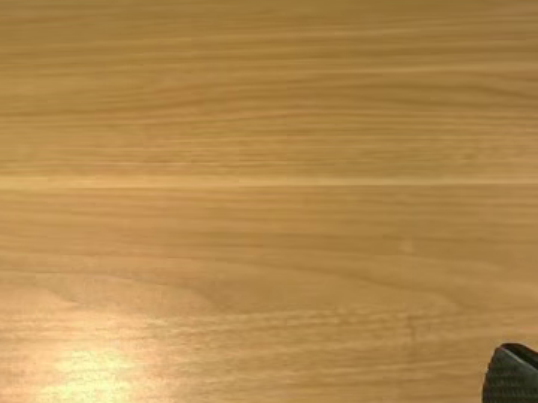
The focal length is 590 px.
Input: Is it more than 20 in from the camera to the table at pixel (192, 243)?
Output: nope
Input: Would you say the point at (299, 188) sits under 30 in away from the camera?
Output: yep
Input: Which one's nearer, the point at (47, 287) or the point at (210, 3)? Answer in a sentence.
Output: The closer one is the point at (47, 287).
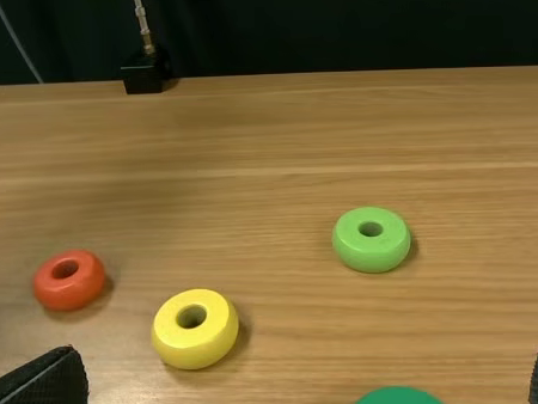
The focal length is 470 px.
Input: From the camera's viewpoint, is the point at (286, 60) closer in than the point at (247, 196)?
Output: nope
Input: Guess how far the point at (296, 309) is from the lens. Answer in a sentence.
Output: The point at (296, 309) sits about 11.3 in away.
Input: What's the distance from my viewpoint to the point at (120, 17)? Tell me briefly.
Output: 26.2 in.
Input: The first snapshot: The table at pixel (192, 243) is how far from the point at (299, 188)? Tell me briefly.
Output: Looks like 2.6 in.
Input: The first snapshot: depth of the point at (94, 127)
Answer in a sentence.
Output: I'd say 13.5 in.
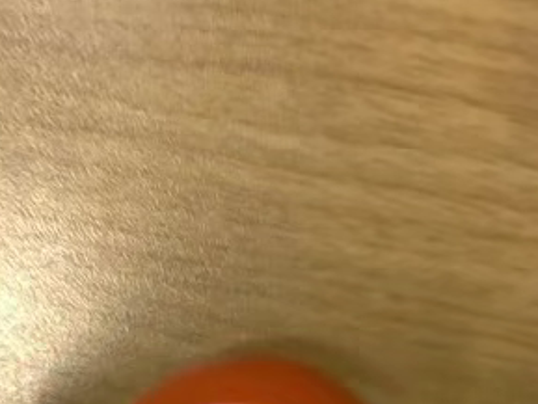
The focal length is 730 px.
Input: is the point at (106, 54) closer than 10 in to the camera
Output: yep
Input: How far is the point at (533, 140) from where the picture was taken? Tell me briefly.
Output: Approximately 4.2 in.
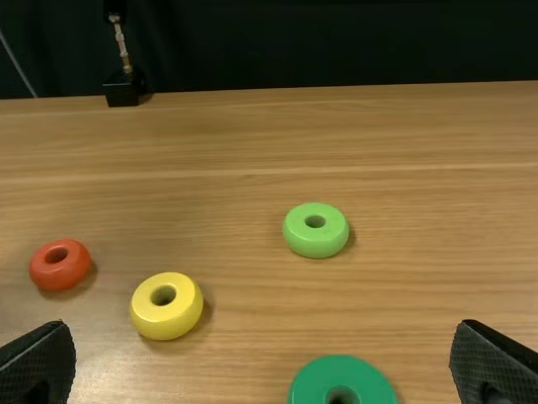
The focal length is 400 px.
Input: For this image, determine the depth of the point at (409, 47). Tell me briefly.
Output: Roughly 24.5 in from the viewpoint.
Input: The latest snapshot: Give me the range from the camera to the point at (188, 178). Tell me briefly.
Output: About 16.2 in.
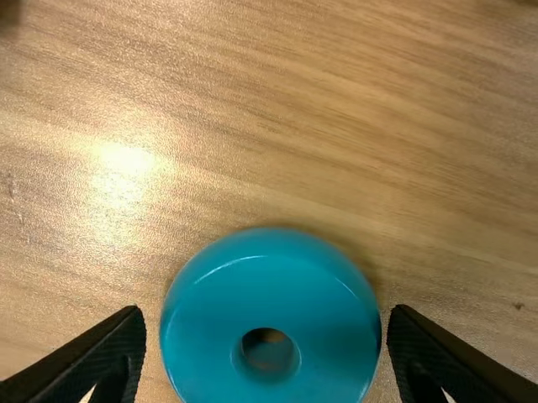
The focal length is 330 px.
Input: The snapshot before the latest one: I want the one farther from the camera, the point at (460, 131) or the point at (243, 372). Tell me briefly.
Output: The point at (460, 131).
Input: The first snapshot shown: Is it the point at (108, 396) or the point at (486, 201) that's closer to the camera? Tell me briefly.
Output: Going with the point at (108, 396).
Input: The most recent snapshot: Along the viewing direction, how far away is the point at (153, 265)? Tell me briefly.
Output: 4.1 in.
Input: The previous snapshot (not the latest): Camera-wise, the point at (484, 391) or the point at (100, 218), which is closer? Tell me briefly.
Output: the point at (484, 391)
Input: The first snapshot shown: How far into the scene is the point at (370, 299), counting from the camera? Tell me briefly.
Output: Depth: 10.3 in.
